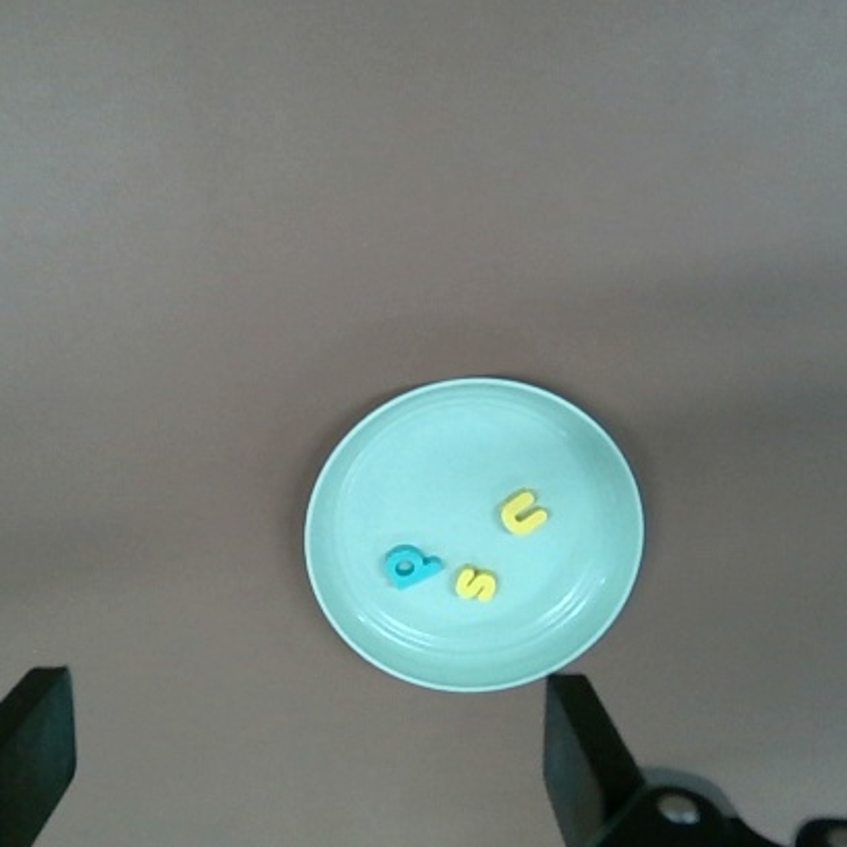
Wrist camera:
Relative to the gripper, the blue plate at x=427, y=469 is on the right.
The estimated depth of the blue plate at x=427, y=469 from the camera is four hundred seventy-nine millimetres.
